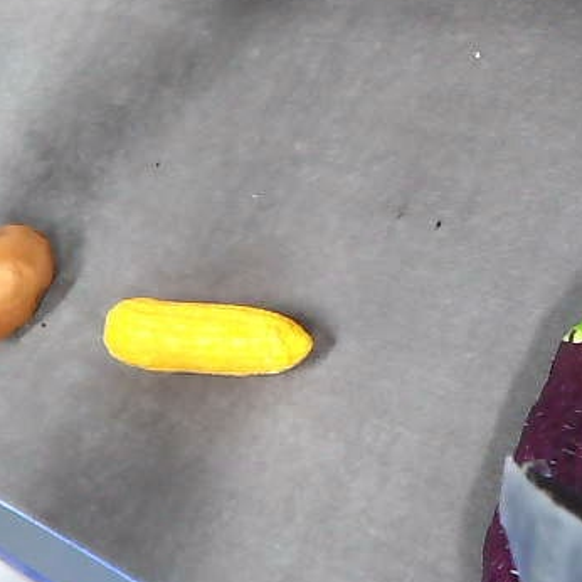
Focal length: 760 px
Relative to the yellow corn cob, the vegetable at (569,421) is on the right in the image.
In this shot, the vertical image direction of the yellow corn cob with respect to the vegetable is up.
